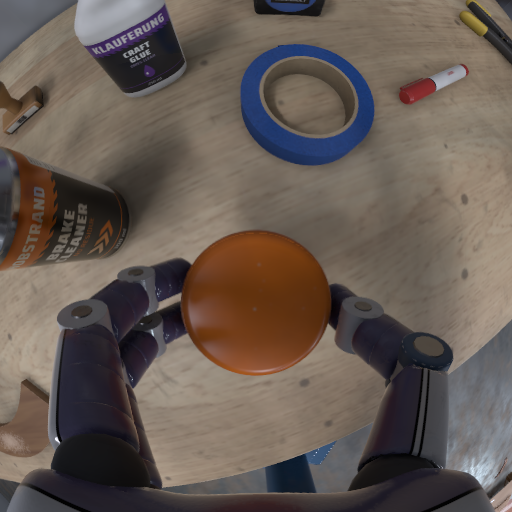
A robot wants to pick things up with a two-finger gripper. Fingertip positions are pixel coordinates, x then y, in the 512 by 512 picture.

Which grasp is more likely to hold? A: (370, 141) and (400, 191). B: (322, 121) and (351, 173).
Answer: B

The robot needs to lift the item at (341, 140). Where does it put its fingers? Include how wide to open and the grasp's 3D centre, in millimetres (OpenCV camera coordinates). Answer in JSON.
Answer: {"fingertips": [[234, 79], [279, 94]], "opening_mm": 42, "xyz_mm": [0, -147, 199]}

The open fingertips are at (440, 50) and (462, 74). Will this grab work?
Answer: No

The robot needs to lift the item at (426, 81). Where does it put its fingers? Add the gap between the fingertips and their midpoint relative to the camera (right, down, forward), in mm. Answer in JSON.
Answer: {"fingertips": [[425, 70], [445, 97]], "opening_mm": 38, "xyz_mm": [200, -192, 203]}

